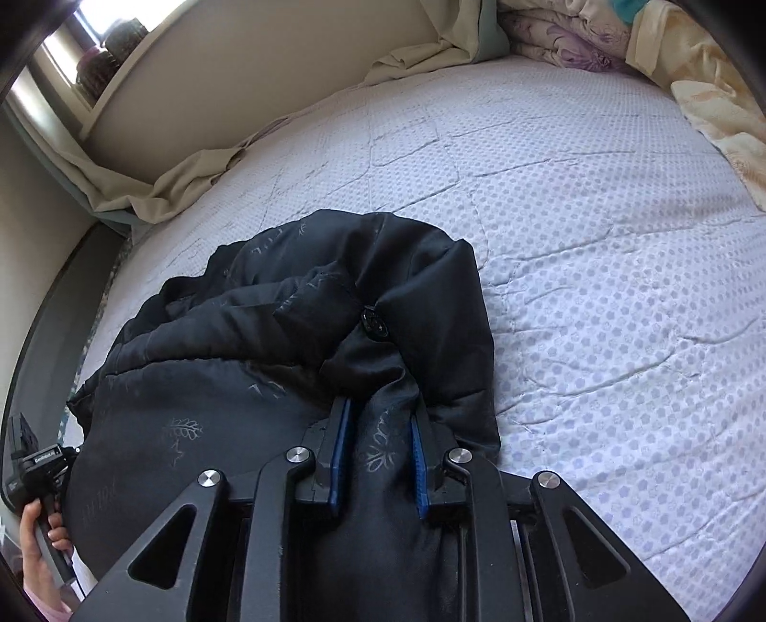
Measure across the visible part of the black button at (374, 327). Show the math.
Actual size ≈ 1.4 cm
Edges: (363, 310), (383, 340)
Size in pixels = √((383 - 363)² + (340 - 310)²) = 36 px
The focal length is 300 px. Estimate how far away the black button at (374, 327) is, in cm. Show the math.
Depth = focal length × actual size / size in pixels = 300 × 1.4 / 36 = 11.7 cm
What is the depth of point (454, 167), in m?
0.19
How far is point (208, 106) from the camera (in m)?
0.54
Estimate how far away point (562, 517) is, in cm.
5.0
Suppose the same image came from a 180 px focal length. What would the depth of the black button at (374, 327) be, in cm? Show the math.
Depth = focal length × actual size / size in pixels = 180 × 1.4 / 36 = 7.0 cm
